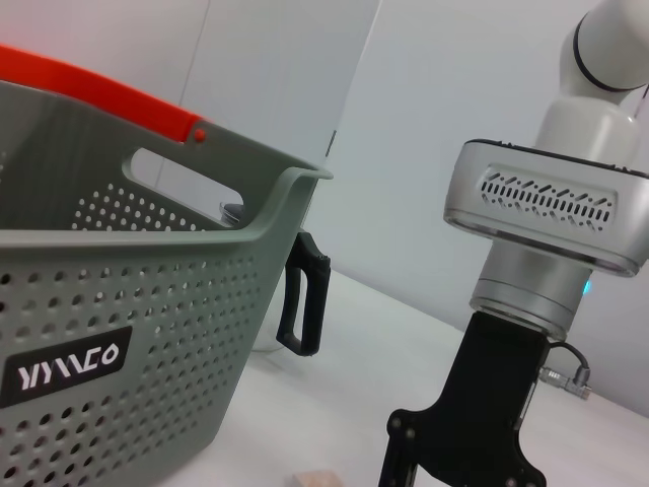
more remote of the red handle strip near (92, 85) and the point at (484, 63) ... the point at (484, 63)
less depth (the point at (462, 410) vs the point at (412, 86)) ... the point at (462, 410)
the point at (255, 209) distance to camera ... 41.1 cm
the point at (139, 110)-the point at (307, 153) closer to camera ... the point at (139, 110)
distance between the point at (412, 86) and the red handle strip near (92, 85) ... 57.1 cm
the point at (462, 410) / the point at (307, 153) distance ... 64.1 cm
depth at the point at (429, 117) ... 92.1 cm
